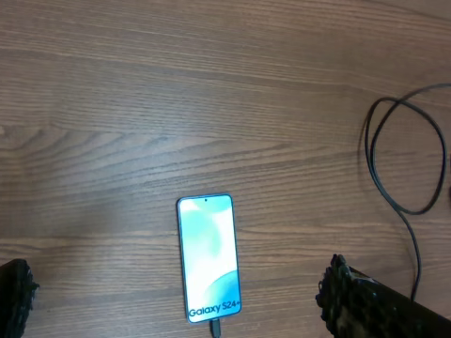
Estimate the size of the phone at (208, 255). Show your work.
Actual span ≈ 15.8 cm
Edges: (204, 196), (214, 319)
Span in pixels = √((214 - 204)² + (319 - 196)²) = 123 px
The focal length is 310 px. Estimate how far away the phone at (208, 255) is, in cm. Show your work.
Distance = focal length · actual span / span in pixels = 310 · 15.8 / 123 = 39.8 cm
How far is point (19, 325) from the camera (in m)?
0.089
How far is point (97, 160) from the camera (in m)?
0.365
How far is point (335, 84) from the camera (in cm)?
48.7
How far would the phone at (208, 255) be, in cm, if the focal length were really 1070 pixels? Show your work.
Distance = focal length · actual span / span in pixels = 1070 · 15.8 / 123 = 137.4 cm
